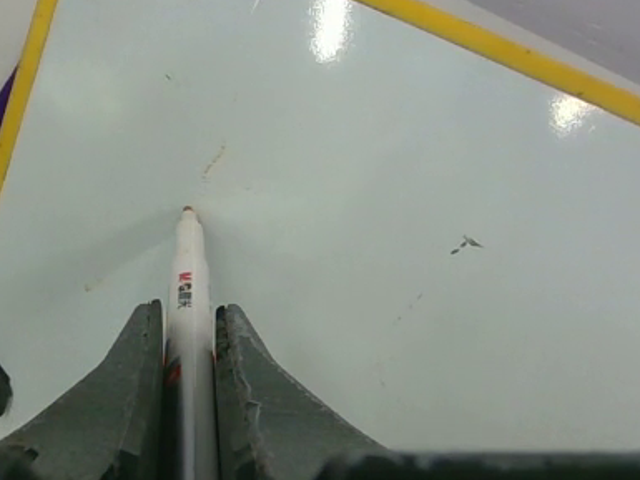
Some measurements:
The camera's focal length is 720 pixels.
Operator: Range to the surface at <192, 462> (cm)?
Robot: 9.9 centimeters or so.
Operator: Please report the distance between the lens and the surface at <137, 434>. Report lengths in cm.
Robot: That's 8.1 centimeters.
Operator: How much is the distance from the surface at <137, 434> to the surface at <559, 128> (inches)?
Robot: Estimated: 5.2 inches.
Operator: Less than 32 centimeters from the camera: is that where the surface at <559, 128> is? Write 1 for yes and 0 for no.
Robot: 1
